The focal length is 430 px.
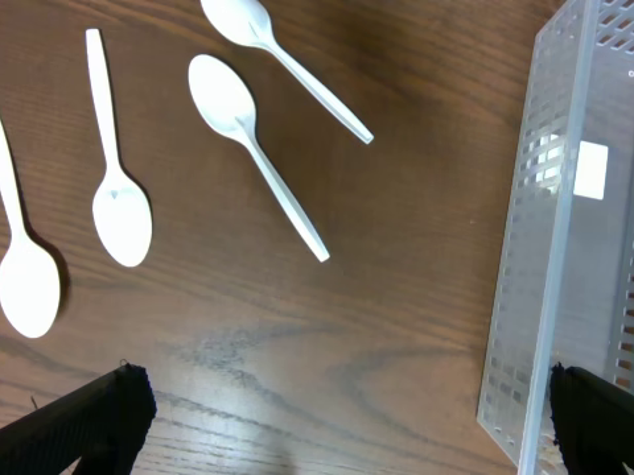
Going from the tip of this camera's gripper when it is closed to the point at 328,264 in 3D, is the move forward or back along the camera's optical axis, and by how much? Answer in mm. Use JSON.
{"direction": "forward", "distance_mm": 222}

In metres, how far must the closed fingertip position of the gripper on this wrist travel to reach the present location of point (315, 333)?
0.222

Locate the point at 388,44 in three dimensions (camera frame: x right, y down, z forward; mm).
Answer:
(56, -150, 329)

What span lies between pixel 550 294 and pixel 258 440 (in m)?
0.220

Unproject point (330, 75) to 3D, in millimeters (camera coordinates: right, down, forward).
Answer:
(11, -122, 324)

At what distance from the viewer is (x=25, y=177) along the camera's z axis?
30.6 centimetres

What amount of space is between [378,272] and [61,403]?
0.259 m

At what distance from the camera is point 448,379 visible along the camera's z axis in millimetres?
319

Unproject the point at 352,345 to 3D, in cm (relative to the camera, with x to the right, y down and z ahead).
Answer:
(2.6, 7.9, 31.5)

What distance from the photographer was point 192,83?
0.313 metres

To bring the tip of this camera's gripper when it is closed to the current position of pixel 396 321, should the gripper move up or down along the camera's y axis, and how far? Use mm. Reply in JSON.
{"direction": "down", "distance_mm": 29}

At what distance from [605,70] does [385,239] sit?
0.774ft

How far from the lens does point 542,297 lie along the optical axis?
241mm

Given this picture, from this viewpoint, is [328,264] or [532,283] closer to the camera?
[532,283]

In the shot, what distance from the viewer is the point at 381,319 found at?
317mm

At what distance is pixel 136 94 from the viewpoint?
1.030ft

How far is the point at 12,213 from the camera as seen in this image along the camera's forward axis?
0.992 ft

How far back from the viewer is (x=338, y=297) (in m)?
0.316

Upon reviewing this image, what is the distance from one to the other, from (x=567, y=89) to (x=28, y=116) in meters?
0.360

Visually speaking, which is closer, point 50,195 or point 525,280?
point 525,280

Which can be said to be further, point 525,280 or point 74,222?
point 74,222

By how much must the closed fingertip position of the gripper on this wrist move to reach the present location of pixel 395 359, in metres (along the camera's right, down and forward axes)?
(0.053, 0.057, 0.222)

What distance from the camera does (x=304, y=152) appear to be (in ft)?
1.049

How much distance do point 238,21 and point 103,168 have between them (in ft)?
0.468

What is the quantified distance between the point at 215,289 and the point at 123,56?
18.0cm
